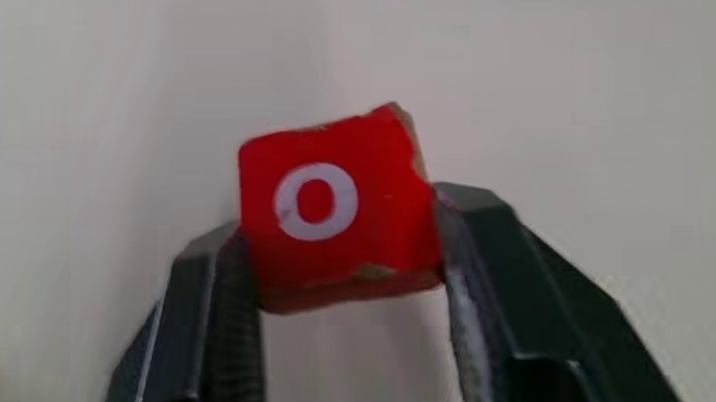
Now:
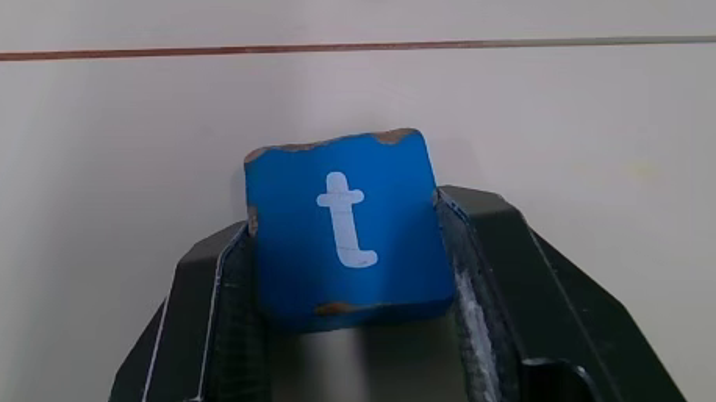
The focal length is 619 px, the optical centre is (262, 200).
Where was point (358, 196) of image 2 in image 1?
moved
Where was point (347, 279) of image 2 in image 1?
moved
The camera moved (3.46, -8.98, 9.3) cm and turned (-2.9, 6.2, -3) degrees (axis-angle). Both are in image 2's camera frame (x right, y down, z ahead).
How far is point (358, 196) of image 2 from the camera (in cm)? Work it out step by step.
Match in image 1: it moved, so can't triangulate
Estimated depth ≈ 10.4 cm
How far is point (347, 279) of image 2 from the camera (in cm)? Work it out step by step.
Match in image 1: it moved, so can't triangulate
Estimated depth ≈ 9.9 cm
